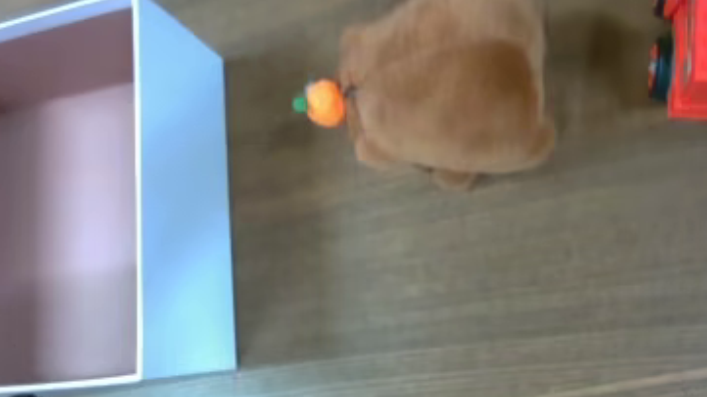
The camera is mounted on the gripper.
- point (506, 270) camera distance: 326 mm
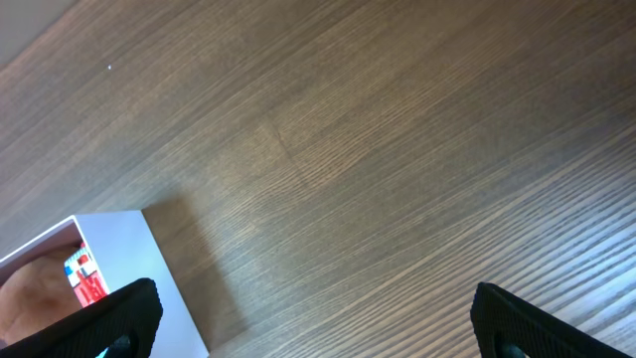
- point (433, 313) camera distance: 328 mm
